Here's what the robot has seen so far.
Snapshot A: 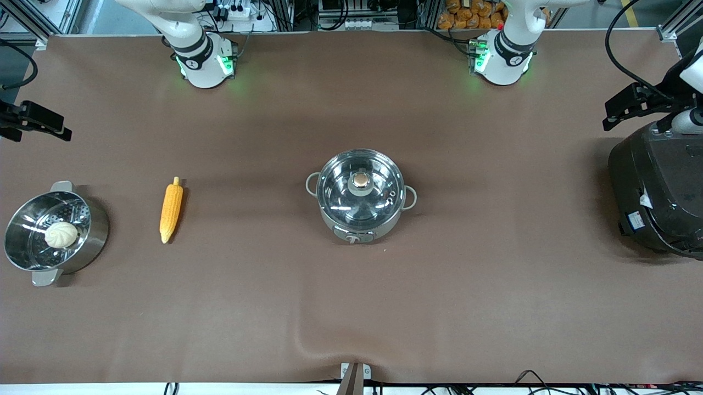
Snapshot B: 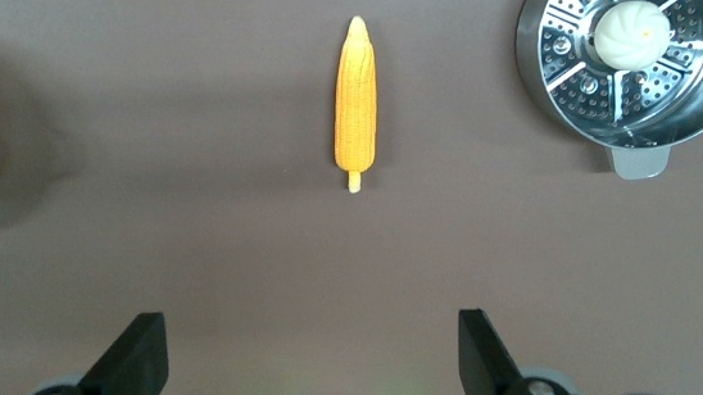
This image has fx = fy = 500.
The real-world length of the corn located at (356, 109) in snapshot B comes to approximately 8 inches.
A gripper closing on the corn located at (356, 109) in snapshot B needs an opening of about 2 inches.
